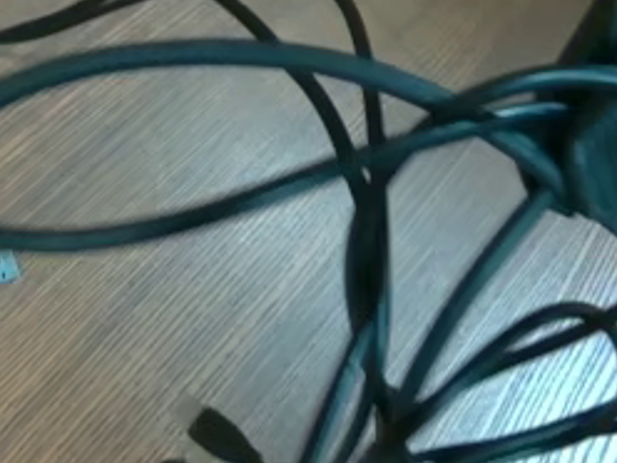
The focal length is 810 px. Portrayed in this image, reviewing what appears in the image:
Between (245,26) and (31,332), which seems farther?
(245,26)

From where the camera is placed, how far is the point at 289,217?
39.6cm

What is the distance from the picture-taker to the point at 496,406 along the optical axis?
0.425 metres

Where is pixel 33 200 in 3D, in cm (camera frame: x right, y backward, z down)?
(-11.6, -33.2, -1.3)

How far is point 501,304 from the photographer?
44.9cm

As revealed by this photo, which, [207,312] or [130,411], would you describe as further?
[207,312]

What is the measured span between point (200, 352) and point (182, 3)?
6.91 inches

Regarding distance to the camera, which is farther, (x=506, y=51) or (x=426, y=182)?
(x=506, y=51)

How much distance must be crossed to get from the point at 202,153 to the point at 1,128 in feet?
0.307

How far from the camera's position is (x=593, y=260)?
49.6 cm

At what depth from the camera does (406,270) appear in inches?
16.64

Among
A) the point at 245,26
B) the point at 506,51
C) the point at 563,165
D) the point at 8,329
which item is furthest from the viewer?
the point at 506,51

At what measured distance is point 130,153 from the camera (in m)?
0.361

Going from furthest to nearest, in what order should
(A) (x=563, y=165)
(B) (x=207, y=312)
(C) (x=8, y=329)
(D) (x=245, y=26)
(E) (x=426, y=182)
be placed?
1. (E) (x=426, y=182)
2. (D) (x=245, y=26)
3. (B) (x=207, y=312)
4. (C) (x=8, y=329)
5. (A) (x=563, y=165)

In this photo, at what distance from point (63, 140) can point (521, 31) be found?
0.318 metres

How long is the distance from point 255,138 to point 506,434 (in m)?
0.198

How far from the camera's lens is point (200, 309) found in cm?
35.6

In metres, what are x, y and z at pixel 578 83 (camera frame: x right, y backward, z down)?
(0.041, -0.128, -0.023)

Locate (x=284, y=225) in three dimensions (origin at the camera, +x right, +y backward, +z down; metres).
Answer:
(-0.012, -0.393, -0.003)

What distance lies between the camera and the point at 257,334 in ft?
1.205

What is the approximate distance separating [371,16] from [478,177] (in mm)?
111

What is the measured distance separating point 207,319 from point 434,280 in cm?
13.3

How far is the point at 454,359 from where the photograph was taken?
1.383 feet
